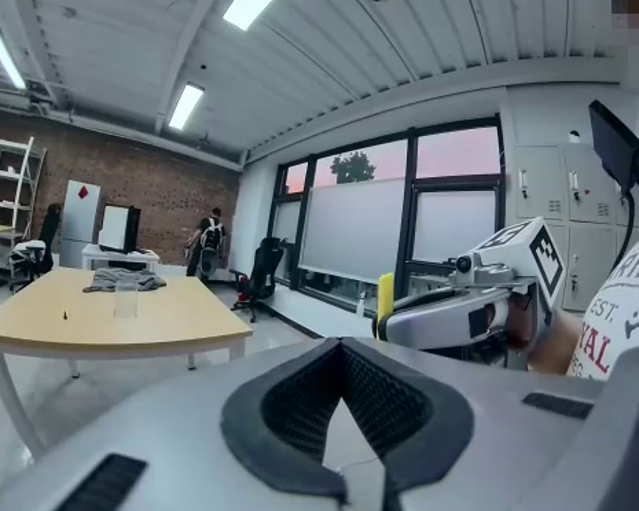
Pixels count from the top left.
The spot at 357,333 is at a depth of 7.6 feet.
The distance between the camera and the spot at 432,254 comes out to 6.4 feet.
In this image, the depth of the knife near 384,298 is roughly 0.5 feet.
Looking through the camera, the spot at 513,146 is about 3.9 feet away.
For the spot at 212,179 versus the spot at 256,334, closer to the camera is the spot at 256,334.
Between the knife near 384,298 and the spot at 451,168, the distance is 7.5 feet.
